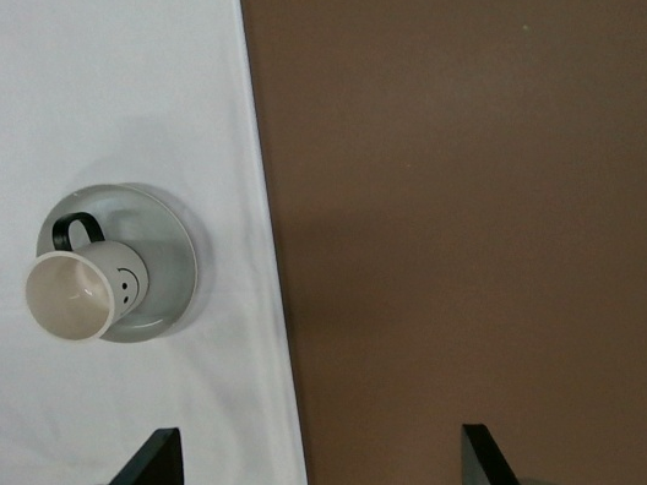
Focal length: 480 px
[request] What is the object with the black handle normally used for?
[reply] Holding drinks
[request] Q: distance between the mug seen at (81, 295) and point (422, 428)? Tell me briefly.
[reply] Roughly 42.9 centimeters.
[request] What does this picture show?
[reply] A white mug with a smiley face and a black handle sits tilted on a grey plate on a white cloth, next to a plain brown surface, with the dark tips of a gripper at the bottom edge.
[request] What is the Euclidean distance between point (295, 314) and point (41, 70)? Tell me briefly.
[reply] About 38.1 centimeters, straight-line.
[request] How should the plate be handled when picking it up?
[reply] Take the mug off first, then grip the plate gently by its rim and keep it level.
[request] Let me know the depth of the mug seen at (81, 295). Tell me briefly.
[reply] Its depth is about 55.9 centimeters.
